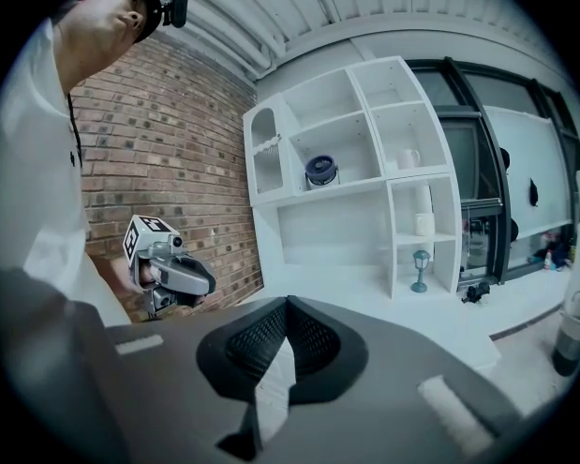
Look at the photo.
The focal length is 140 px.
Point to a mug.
409,160
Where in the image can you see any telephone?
telephone not found
